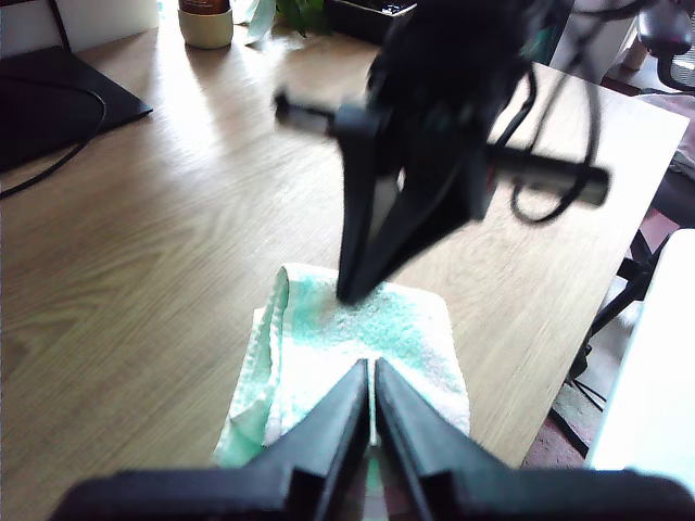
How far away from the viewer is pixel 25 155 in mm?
414

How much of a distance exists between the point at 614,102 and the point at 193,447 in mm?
621

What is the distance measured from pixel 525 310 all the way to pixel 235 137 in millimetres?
312

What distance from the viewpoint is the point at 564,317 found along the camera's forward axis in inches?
14.12

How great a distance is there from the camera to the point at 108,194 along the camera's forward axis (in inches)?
15.78

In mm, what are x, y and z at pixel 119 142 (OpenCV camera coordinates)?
(-215, -113, 452)

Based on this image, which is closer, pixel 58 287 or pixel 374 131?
pixel 374 131

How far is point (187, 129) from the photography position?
0.479 m

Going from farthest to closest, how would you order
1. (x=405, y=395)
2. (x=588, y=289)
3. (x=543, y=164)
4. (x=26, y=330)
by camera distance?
(x=588, y=289) → (x=26, y=330) → (x=543, y=164) → (x=405, y=395)

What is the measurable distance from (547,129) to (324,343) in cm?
40.6

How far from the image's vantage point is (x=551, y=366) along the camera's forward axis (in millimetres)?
328

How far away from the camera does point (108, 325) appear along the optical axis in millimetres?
314

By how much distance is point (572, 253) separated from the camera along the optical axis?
0.409m

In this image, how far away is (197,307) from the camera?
1.087 ft

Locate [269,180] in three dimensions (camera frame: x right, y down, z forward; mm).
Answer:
(-76, -76, 437)

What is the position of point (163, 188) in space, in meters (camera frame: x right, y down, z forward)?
(-0.161, -0.066, 0.413)

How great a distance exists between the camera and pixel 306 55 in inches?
24.46

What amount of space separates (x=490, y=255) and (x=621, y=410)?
5.66 inches

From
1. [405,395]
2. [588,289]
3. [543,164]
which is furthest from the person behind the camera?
[588,289]

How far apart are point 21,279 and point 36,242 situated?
0.036 metres

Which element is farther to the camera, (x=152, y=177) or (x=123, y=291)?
(x=152, y=177)

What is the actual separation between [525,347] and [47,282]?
12.86 inches

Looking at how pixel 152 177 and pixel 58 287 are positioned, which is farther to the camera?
pixel 152 177
